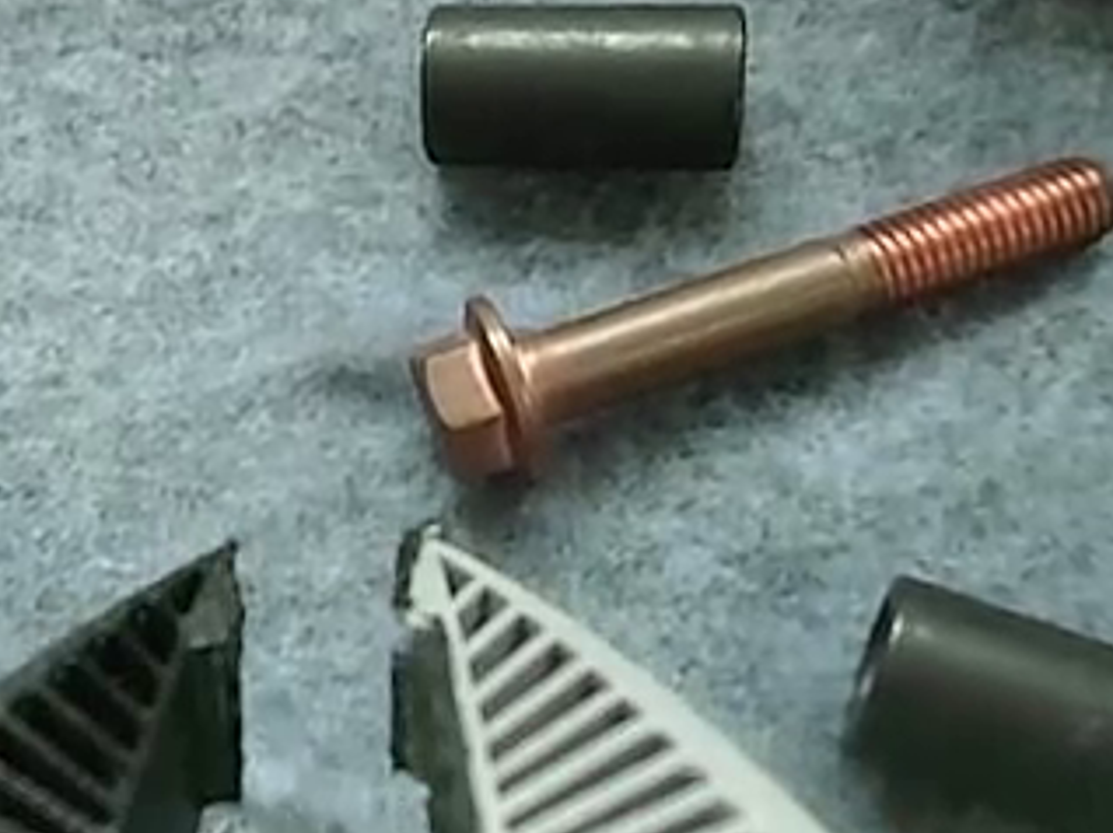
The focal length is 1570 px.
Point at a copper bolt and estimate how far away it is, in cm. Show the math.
Location: (495, 383)
Opposite edges: (430, 413), (1053, 162)
Span in pixels = sqrt((1053 - 430)**2 + (413 - 162)**2) = 672 px
Real span ~ 7.1 cm
Depth = focal length * real span / span in pixels = 1570 * 7.1 / 672 = 16.6 cm
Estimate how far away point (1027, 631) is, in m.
0.14
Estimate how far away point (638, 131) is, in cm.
16.9
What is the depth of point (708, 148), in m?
0.17
